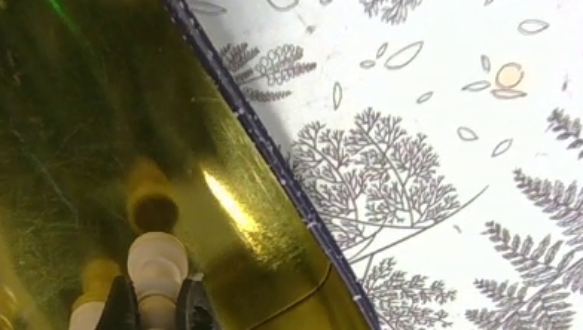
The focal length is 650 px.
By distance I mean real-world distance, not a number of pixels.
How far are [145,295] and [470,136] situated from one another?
0.382 feet

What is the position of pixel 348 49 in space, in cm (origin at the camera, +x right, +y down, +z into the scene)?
(1.4, -3.1, 18.5)

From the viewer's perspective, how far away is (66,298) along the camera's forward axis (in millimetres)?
187

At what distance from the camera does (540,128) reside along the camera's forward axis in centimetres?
20.7

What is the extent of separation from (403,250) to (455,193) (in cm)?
2.3

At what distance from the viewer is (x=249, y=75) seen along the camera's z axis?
0.594 ft

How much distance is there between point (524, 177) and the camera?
212mm

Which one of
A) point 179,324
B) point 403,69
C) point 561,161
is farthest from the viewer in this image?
point 561,161

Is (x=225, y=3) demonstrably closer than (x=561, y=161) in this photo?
Yes

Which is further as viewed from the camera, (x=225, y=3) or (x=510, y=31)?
(x=510, y=31)

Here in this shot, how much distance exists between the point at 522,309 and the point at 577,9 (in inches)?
3.83

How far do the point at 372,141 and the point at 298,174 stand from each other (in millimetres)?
23

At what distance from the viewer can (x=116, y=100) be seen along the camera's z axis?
0.170m

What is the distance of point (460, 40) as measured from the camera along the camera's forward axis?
192 millimetres

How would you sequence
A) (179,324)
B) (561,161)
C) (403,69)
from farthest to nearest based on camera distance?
(561,161)
(403,69)
(179,324)

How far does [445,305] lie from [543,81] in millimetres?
77

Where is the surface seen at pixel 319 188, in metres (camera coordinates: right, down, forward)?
(0.007, 0.007, 0.198)

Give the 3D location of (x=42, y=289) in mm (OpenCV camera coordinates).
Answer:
(-76, 38, 184)

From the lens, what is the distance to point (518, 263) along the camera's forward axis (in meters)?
0.223

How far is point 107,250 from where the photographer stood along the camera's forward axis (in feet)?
0.605

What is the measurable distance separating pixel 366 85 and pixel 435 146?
2.9 cm

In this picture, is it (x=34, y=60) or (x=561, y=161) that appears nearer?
(x=34, y=60)

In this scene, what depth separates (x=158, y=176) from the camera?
0.180 meters
